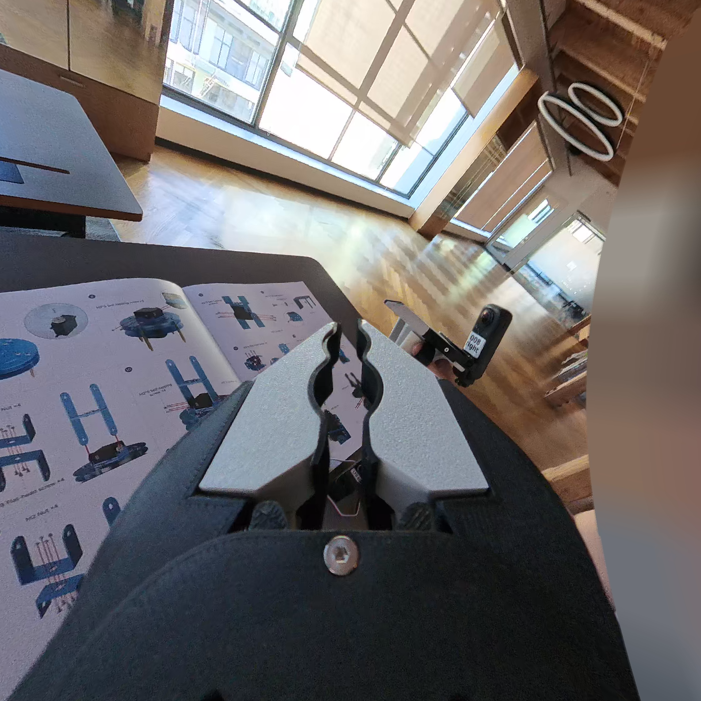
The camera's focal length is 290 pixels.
farther from camera (the open instruction booklet at x=114, y=379 vs the dark worktop at x=190, y=261) = dark worktop
camera range to the spot at pixel x=295, y=219 (centimeters) = 322.9
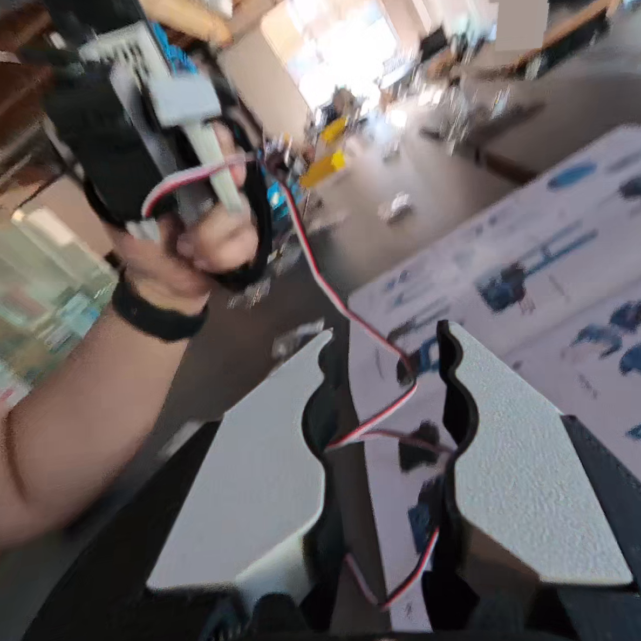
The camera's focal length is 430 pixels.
farther from camera (the spot at pixel x=575, y=179 vs the spot at pixel x=46, y=516) = spot at pixel x=46, y=516
camera range to the spot at pixel x=497, y=231 (centimeters) = 34.3
